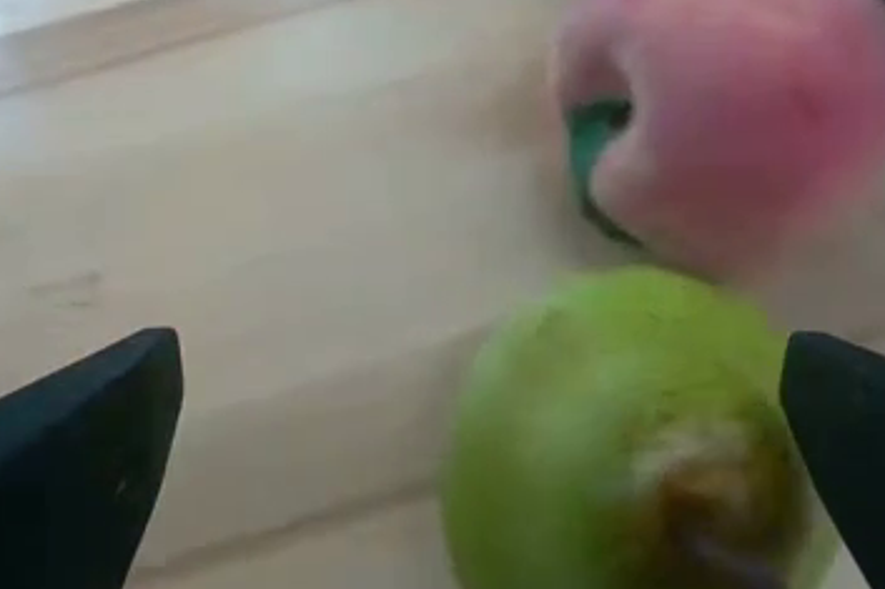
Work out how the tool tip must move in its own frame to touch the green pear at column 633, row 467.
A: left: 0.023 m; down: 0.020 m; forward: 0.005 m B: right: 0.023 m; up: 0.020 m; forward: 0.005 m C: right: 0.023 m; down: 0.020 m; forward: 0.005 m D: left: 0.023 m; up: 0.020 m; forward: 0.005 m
C
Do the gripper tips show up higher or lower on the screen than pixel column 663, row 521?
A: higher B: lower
A
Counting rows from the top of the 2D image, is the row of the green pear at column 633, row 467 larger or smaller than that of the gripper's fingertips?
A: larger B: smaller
A
